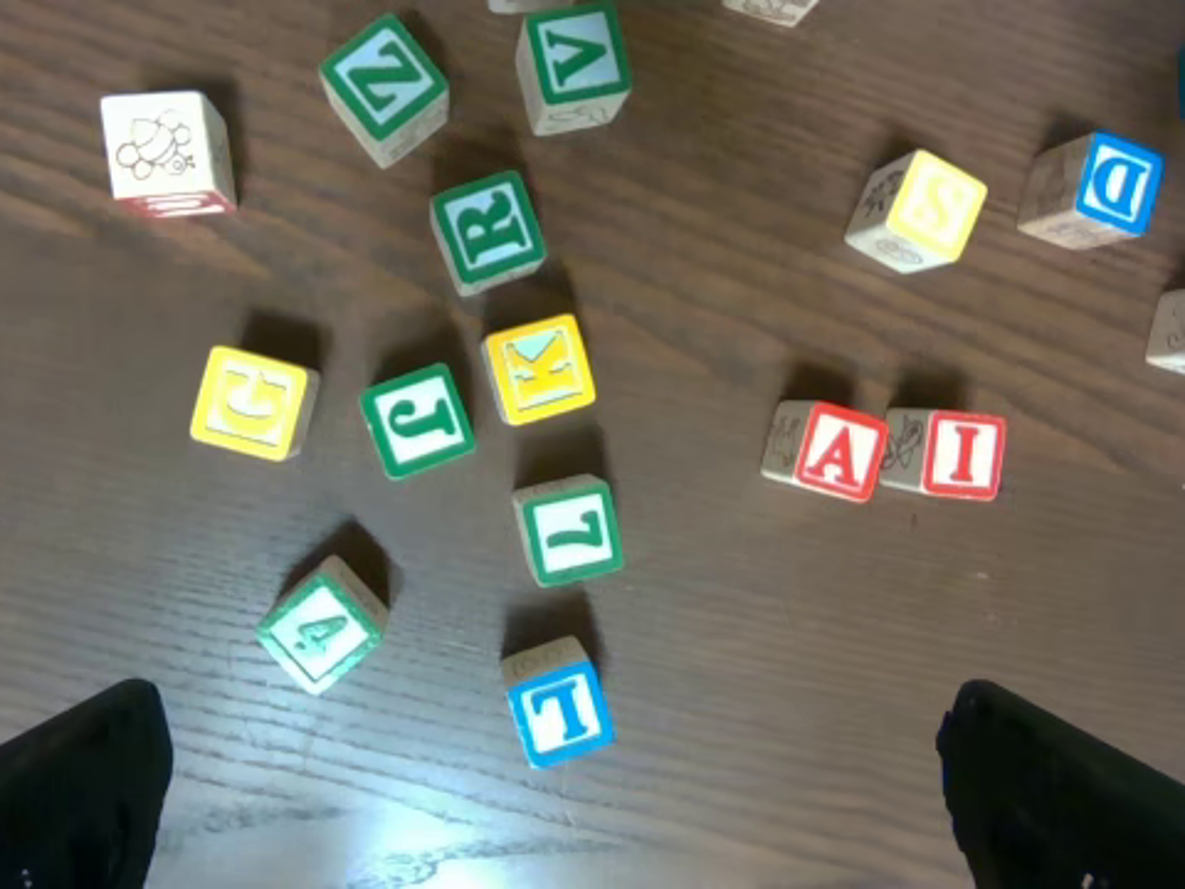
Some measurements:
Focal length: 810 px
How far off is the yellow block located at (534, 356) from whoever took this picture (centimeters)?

25.8 cm

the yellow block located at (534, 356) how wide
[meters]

0.031 m

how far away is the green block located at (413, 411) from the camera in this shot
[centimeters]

25.4 cm

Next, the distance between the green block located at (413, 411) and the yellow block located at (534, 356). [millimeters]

42 mm

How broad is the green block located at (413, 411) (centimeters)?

2.9 cm

